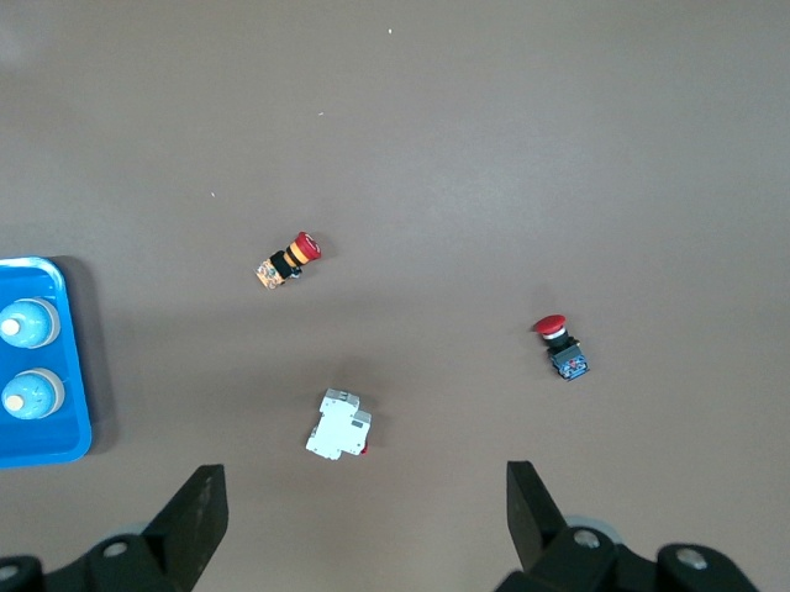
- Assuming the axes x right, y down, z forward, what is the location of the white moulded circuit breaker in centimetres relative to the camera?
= (-7.0, 16.5, 59.1)
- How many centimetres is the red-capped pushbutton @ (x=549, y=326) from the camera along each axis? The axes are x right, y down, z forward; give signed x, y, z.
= (18.5, 3.4, 58.0)
